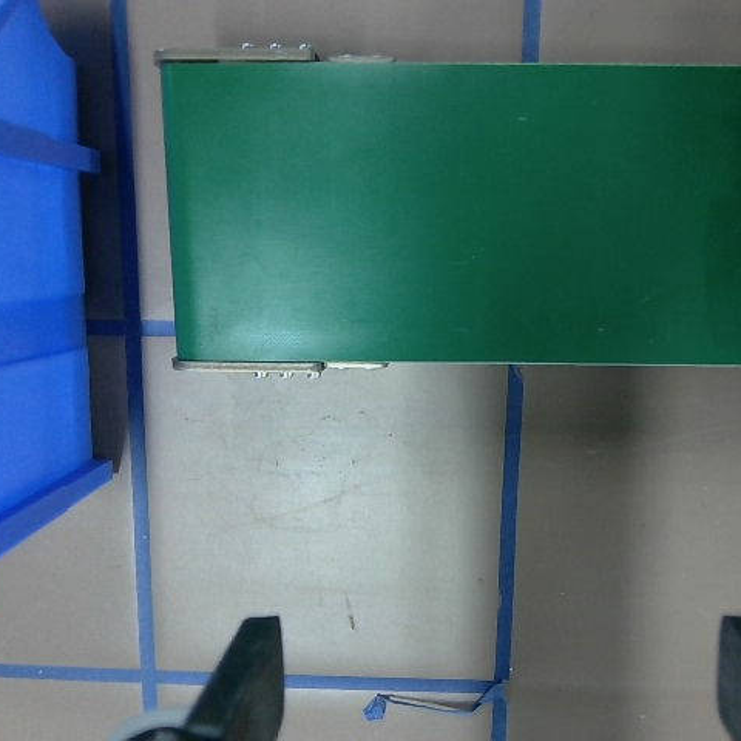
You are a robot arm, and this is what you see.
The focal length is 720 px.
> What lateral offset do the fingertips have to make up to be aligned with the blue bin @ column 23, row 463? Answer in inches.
left by 9.5 inches
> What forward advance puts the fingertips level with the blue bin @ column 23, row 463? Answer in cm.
21.6 centimetres
